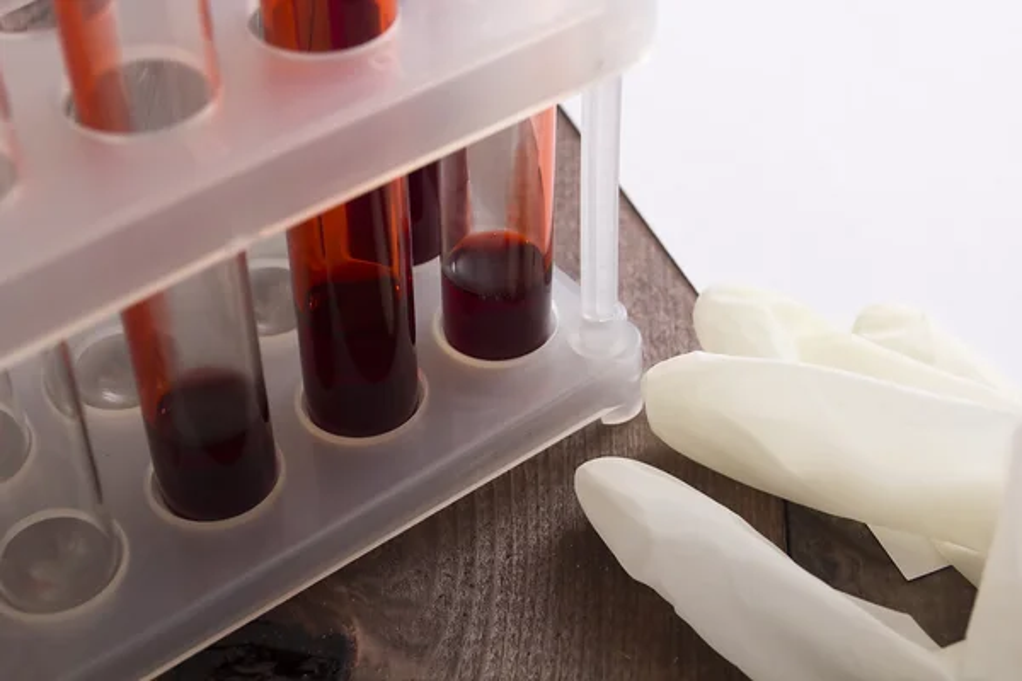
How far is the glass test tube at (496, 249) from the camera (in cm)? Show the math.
Opposite edges: (498, 132), (496, 360)
Real size ~ 3.1 cm
Size in pixels = sqrt((498 - 496)**2 + (360 - 132)**2) = 228 px
Focal length ~ 2360 px
Distance = focal length * real size / size in pixels = 2360 * 3.1 / 228 = 32.1 cm
